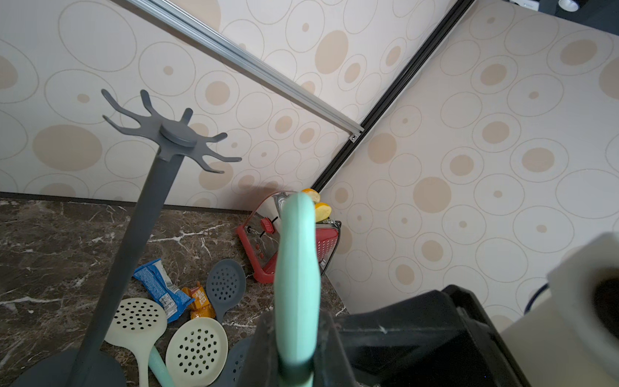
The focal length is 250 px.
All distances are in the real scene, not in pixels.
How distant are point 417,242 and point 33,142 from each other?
954 mm

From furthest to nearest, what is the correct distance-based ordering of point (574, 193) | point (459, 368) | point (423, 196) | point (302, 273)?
point (423, 196), point (574, 193), point (459, 368), point (302, 273)

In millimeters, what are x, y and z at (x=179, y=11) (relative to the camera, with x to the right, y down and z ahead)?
(-218, -285, 390)

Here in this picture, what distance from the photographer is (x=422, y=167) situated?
0.81 meters

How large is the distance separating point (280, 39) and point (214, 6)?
0.16m

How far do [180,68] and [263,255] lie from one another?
0.46 meters

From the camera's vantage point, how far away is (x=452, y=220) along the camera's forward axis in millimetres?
747

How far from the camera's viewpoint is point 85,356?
261 millimetres

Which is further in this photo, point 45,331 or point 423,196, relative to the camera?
point 423,196

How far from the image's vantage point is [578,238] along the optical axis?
59.5cm

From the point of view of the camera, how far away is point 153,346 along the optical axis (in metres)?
0.41

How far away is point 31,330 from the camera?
13.37 inches

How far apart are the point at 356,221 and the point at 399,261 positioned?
0.19 m

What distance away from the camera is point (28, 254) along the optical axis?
39.2 centimetres

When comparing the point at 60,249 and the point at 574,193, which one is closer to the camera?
the point at 60,249

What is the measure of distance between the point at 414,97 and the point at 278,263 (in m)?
0.91

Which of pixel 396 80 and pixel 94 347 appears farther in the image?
pixel 396 80

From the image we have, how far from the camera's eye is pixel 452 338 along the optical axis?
0.407ft

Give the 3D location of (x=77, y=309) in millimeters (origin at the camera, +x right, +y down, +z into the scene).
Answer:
(-381, 178, 390)

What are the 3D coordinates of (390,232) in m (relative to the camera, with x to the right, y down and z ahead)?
(0.267, 0.120, 0.855)

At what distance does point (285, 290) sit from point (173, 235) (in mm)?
633

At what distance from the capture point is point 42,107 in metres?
0.40

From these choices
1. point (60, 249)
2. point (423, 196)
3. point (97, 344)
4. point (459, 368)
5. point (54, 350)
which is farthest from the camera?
point (423, 196)
